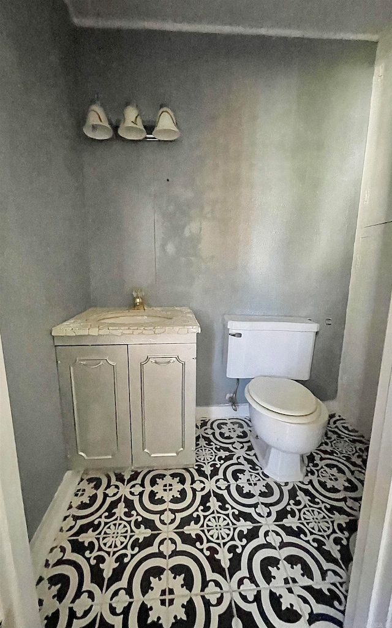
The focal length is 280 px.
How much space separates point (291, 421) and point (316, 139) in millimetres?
1676

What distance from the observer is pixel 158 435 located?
149 cm

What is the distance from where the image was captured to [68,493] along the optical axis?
55.4 inches

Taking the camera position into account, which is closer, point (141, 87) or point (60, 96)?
point (60, 96)

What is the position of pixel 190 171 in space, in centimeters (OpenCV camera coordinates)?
(-3, -88, 176)

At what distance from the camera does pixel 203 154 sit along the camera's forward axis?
5.72 ft

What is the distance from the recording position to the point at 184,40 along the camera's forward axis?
5.32ft

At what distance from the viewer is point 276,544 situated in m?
1.19

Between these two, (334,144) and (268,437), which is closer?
(268,437)

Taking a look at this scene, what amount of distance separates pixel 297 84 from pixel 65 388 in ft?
7.13

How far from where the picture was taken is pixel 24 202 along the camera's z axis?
1093mm

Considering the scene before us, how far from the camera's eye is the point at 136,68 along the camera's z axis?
164 centimetres

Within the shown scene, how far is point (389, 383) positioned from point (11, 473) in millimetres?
948

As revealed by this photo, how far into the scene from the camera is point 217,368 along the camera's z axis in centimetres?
202

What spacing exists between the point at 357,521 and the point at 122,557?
1.05 m

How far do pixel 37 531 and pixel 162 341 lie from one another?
906mm

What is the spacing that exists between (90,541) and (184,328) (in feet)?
3.24

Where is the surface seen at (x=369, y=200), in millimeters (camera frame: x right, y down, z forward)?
(1108, -727, 1802)

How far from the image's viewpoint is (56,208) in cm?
137

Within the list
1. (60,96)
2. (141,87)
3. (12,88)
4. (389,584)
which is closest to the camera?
(389,584)

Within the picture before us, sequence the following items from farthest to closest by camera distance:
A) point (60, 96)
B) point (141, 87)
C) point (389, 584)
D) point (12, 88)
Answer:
point (141, 87) → point (60, 96) → point (12, 88) → point (389, 584)

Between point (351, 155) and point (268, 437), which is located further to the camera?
point (351, 155)

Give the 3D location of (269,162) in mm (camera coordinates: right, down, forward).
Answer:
(458, -950, 1766)
